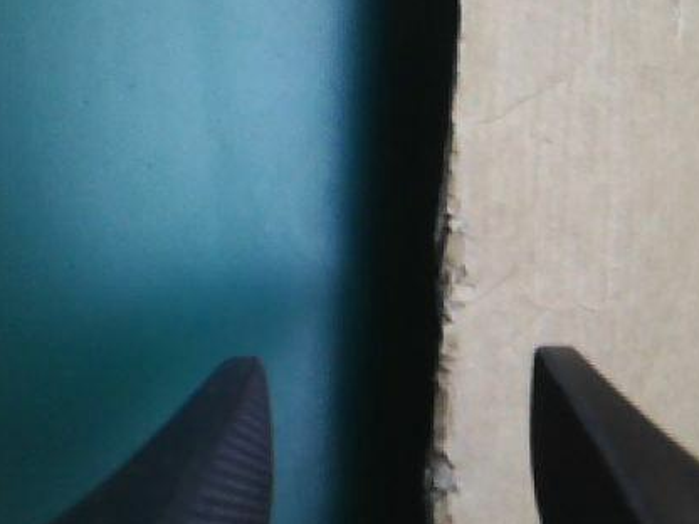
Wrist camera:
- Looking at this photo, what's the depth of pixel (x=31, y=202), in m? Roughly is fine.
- 0.15 m
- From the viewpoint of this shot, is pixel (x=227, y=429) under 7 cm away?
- No
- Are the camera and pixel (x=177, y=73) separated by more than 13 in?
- No
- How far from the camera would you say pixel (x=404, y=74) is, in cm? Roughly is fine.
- 17 cm
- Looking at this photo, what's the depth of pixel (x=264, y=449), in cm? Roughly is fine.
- 12 cm
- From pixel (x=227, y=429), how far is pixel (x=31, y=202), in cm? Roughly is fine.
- 7 cm
